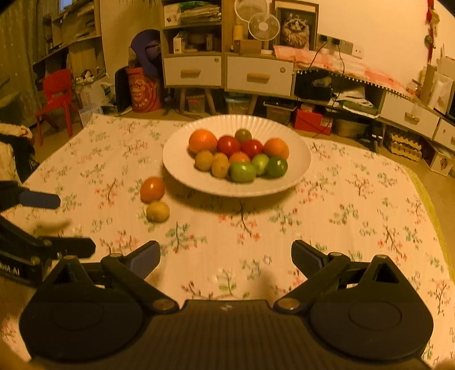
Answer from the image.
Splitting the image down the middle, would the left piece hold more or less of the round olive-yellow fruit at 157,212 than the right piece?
More.

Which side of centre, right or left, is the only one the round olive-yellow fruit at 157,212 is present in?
Left.

